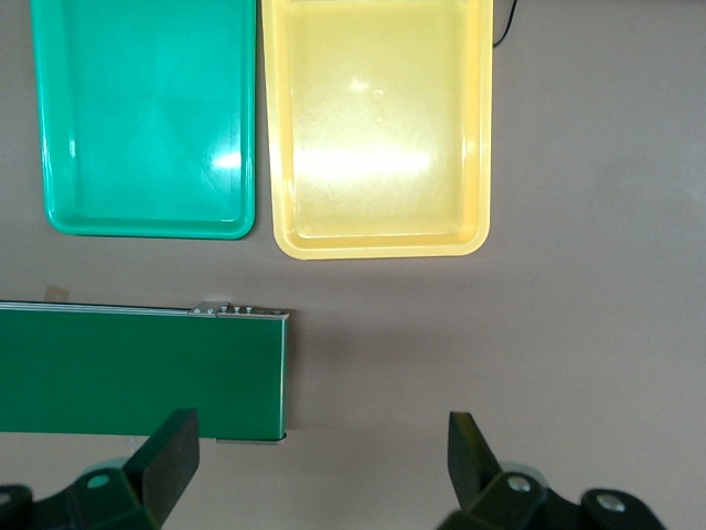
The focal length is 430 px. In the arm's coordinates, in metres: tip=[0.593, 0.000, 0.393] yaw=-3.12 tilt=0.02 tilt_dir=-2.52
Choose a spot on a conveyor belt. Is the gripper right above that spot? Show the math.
Conveyor belt: at (138, 370)
Where the gripper would land: (339, 281)
Offset right in the image: about -0.235 m
Offset up in the image: about -0.093 m
Image right, in the arm's axes = (cos(yaw), sin(yaw)) = (cos(-3.12), sin(-3.12)) = (-1.000, -0.022)
Image up, in the arm's axes = (-sin(yaw), cos(yaw)) = (0.022, -1.000)
Move = offset right * image right + offset up * image up = -0.235 * (-1.000, -0.022) + (-0.093) * (0.022, -1.000) = (0.233, 0.098) m
New position = tip + move = (0.593, 0.000) + (0.233, 0.098) = (0.826, 0.098) m
Length of the move = sqrt(0.233^2 + 0.098^2) = 0.253 m
Lined up (within 0.02 m)? 0.253 >= 0.02, so no
